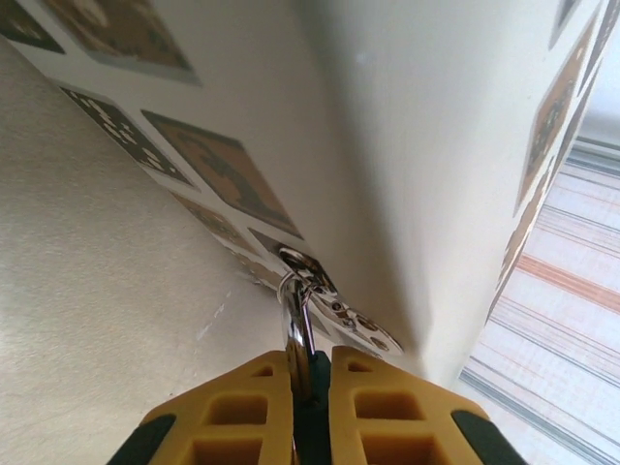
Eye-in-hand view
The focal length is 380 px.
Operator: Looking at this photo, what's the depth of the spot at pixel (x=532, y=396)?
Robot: about 59.1 cm
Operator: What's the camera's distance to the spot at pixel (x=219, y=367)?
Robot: about 18.9 cm
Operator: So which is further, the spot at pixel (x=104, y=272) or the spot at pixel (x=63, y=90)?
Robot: the spot at pixel (x=104, y=272)
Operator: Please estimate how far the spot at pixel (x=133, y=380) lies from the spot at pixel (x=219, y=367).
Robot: about 4.9 cm
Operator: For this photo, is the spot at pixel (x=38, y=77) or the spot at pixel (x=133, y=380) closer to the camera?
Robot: the spot at pixel (x=38, y=77)
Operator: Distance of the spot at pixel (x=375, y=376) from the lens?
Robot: about 7.6 cm
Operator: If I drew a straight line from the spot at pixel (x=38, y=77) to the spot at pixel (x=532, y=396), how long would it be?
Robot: about 72.2 cm
